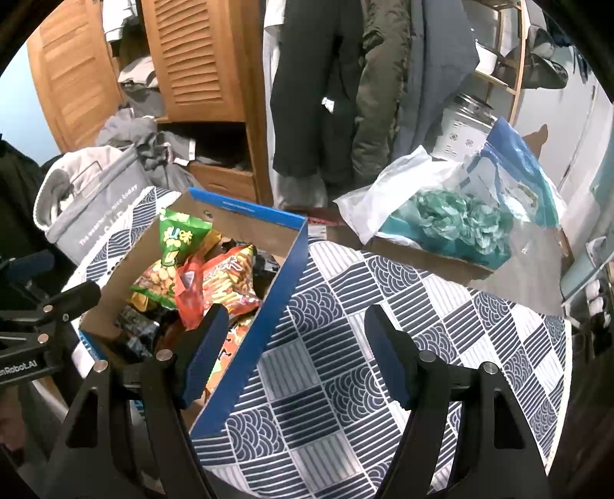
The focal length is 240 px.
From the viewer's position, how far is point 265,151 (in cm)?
76.9

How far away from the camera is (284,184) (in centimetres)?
74.3

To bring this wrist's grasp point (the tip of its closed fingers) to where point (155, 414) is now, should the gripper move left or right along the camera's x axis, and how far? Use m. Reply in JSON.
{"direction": "left", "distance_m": 0.040}

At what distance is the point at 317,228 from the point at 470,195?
0.458 m

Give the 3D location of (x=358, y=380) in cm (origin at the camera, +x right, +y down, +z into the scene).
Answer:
(8.1, 17.7, 27.4)

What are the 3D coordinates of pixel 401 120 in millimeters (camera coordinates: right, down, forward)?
(216, -264, 403)

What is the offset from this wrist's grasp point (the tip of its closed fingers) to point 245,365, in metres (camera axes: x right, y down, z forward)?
(-0.061, 0.099, 0.117)

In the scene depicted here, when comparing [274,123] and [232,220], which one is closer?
[232,220]

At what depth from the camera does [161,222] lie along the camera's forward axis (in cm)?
29.5

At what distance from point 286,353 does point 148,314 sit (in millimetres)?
195

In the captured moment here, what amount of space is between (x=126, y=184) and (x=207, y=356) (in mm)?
632

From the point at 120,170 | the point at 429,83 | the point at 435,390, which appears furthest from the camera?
the point at 120,170

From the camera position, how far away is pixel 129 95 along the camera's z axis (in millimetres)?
723

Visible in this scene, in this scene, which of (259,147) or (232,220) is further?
(259,147)

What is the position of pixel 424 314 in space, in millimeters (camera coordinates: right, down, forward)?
(201, 105, 325)

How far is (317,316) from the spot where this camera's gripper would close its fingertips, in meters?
0.212

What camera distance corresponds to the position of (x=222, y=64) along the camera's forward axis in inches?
19.34

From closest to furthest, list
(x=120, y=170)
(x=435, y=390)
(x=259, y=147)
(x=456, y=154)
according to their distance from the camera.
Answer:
1. (x=435, y=390)
2. (x=120, y=170)
3. (x=456, y=154)
4. (x=259, y=147)

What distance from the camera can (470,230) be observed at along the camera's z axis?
0.387 m

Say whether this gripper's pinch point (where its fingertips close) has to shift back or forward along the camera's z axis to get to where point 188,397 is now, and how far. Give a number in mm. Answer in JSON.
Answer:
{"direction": "back", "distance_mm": 69}

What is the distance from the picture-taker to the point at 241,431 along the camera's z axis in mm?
232

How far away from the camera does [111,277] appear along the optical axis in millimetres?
262

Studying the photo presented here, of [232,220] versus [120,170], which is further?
[120,170]

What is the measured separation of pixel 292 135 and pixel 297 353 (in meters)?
0.467

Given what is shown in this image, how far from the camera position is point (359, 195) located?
0.520m

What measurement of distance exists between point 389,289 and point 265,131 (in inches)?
25.20

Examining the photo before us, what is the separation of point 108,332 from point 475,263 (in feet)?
2.420
